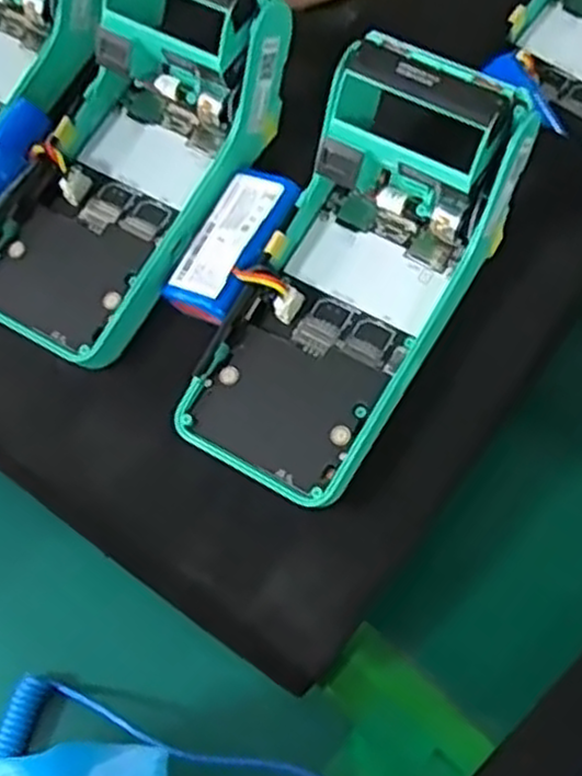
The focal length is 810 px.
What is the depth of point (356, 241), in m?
0.29
